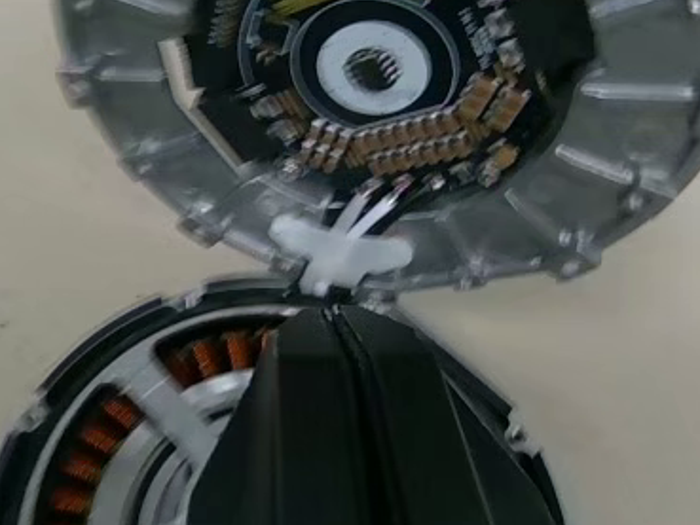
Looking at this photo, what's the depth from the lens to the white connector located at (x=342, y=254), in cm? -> around 13.2cm
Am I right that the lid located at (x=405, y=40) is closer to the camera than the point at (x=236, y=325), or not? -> yes
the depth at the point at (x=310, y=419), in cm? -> around 6.8cm
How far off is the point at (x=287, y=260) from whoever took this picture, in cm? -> around 13.6cm
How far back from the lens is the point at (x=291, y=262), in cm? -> around 13.6cm
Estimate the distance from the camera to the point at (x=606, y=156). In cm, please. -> around 11.2cm
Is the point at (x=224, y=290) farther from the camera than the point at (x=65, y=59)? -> yes
